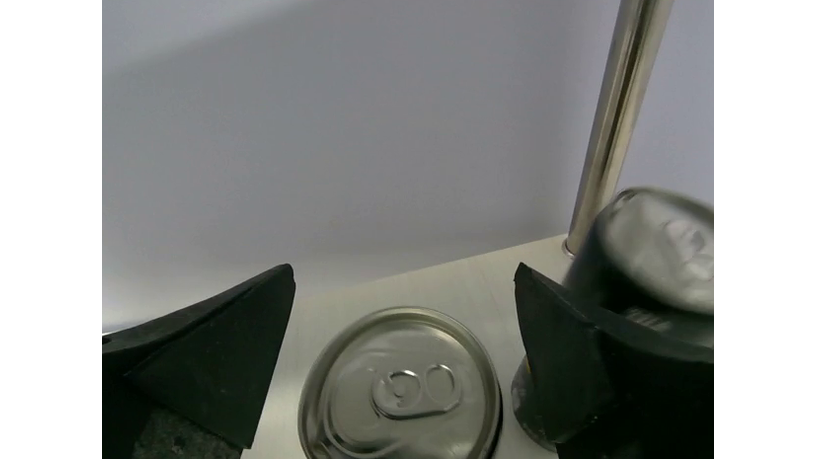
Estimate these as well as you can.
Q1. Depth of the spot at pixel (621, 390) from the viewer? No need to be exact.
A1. About 7 cm

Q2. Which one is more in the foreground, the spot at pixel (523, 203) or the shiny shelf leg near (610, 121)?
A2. The shiny shelf leg near (610, 121)

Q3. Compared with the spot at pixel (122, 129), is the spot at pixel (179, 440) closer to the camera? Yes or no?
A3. Yes

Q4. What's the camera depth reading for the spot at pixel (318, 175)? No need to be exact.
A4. About 28 cm

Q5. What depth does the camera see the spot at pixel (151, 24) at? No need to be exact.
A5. About 22 cm

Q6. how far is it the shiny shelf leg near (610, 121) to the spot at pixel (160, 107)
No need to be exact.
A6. About 28 cm

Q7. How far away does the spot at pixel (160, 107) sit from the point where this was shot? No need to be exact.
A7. About 24 cm

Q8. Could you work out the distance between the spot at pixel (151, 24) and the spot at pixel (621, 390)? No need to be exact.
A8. About 27 cm

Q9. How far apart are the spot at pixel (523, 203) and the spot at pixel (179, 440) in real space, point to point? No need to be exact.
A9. About 28 cm

